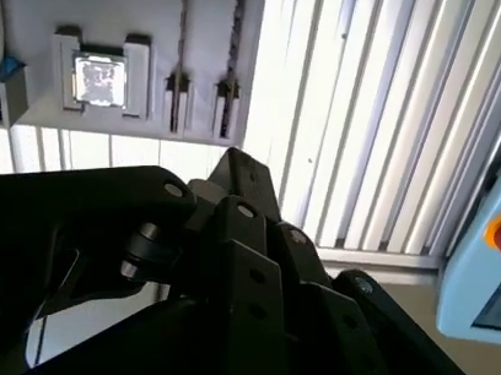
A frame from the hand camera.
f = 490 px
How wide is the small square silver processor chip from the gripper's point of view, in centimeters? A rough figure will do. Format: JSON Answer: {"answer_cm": 3}
